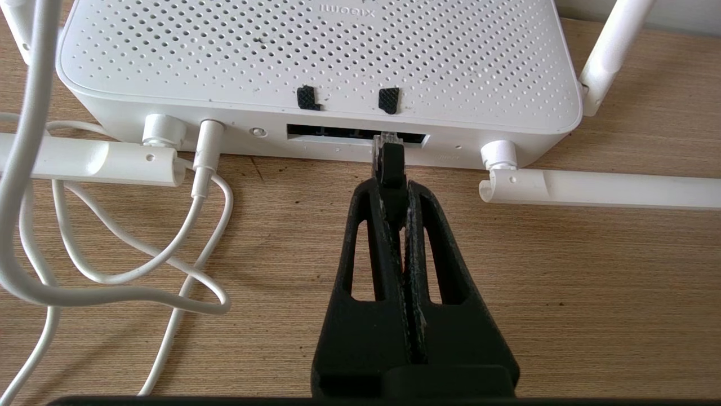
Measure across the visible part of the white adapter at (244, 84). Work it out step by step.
True span ≈ 19.1 cm
Opposite edges: (65, 84), (578, 84)
Span in pixels = 578 - 65 = 513 px
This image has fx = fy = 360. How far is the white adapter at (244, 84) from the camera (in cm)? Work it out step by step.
Distance from the camera = focal length * true span / span in pixels = 360 * 19.1 / 513 = 13.4 cm
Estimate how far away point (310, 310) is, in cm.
13.6
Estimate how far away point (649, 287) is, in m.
0.16
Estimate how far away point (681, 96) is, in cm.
20.4
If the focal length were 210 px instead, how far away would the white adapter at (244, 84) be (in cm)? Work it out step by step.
Distance from the camera = focal length * true span / span in pixels = 210 * 19.1 / 513 = 7.8 cm
